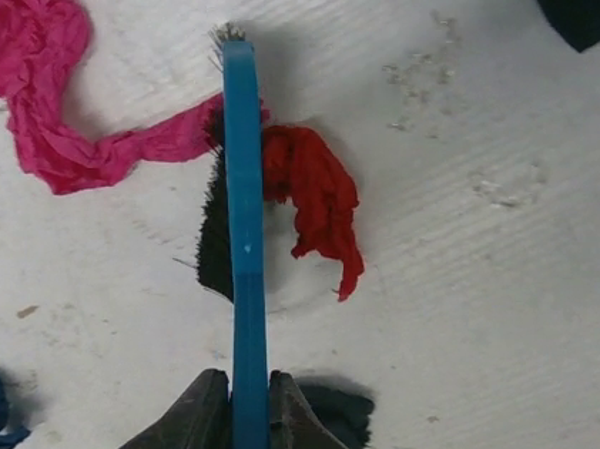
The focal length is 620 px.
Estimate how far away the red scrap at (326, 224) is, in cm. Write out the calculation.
Real span ≈ 6.5 cm
Edge pixels: (278, 125), (356, 284)
Span in the image = √((356 - 278)² + (284 - 125)²) = 177 px
Depth = focal length · real span / span in the image = 620 · 6.5 / 177 = 22.8 cm
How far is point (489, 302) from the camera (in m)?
0.232
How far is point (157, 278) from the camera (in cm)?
25.6
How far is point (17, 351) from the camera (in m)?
0.291
